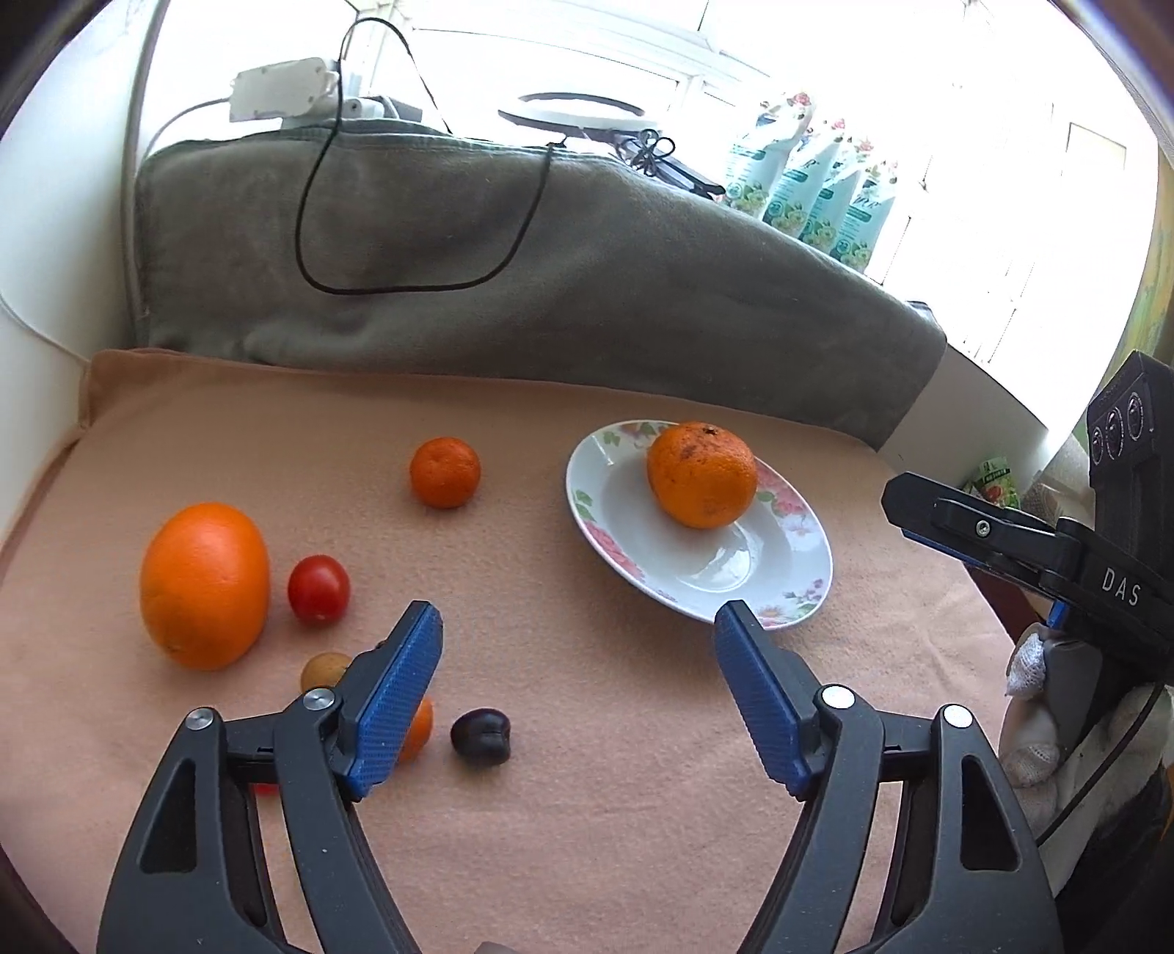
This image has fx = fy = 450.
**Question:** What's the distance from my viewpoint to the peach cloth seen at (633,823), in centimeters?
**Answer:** around 14.4 cm

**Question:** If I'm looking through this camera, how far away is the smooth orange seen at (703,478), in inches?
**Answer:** around 10.0 in

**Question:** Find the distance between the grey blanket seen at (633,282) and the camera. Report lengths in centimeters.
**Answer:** around 30.0 cm

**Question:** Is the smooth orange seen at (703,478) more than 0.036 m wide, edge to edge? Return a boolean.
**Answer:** true

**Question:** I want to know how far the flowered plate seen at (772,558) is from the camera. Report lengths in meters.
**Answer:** around 0.276 m

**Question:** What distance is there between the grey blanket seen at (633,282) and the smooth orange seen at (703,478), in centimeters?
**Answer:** around 15.2 cm

